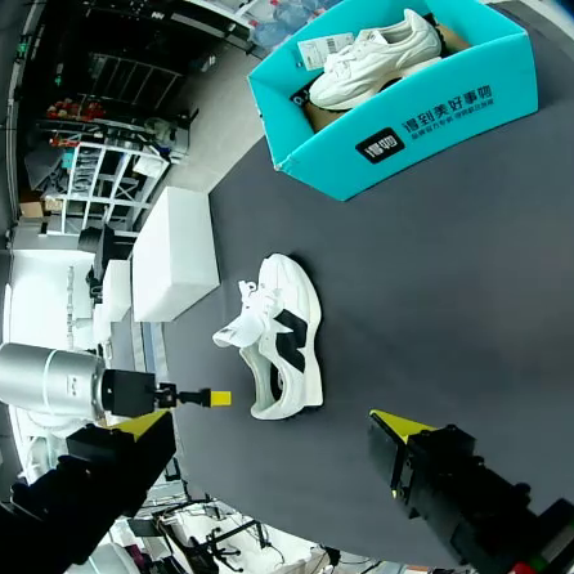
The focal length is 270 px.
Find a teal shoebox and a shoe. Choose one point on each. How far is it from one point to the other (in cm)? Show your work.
Teal shoebox: pixel (317, 160), depth ≈ 30.7 cm
Shoe: pixel (273, 331), depth ≈ 42.9 cm
Offset across the image ≈ 23.4 cm
Depth offset = 42.9 − 30.7 = 12.2 cm
Straight-line distance = √(offset across the image² + depth offset²) = √(23.4² + 12.2²) = 26.4 cm
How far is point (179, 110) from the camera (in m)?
3.134
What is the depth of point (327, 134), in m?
0.262
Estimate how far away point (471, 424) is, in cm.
26.8
